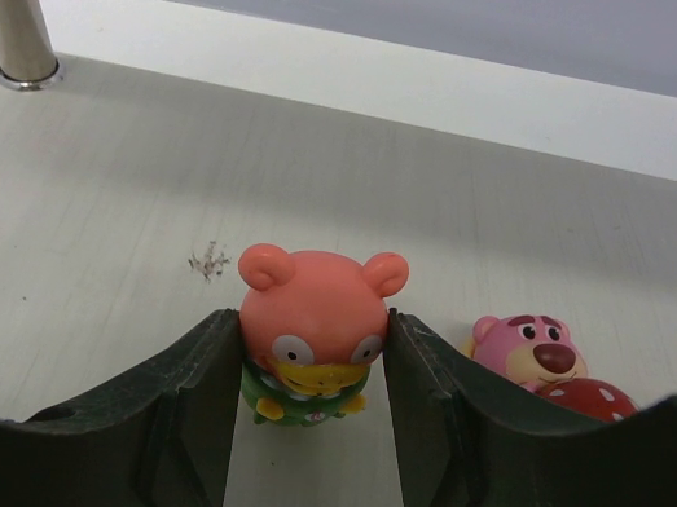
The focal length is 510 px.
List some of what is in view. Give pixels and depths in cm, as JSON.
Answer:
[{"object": "salmon-pink round-eared toy", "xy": [310, 305], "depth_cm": 12.6}, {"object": "pink bear toy", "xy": [527, 344], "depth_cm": 16.2}]

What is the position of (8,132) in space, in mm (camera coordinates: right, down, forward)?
(-149, -55, 220)

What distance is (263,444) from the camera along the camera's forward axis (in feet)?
0.538

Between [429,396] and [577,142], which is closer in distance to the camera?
[429,396]

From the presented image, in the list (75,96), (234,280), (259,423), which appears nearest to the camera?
(259,423)

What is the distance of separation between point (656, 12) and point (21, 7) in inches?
17.97

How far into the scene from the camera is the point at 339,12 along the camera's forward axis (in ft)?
1.387

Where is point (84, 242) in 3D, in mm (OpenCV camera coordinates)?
(-99, -4, 195)

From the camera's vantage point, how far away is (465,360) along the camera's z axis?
104 mm

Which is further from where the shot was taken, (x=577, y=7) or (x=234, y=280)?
(x=577, y=7)

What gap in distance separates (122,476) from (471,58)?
45.9 cm

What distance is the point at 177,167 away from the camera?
226mm

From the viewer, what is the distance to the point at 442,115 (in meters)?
0.390

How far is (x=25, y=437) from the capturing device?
41 millimetres

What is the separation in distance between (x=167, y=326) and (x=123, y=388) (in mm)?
99

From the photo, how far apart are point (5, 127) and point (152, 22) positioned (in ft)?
0.694

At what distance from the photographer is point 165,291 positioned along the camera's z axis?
18.9 centimetres

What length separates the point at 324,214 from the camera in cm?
22.6
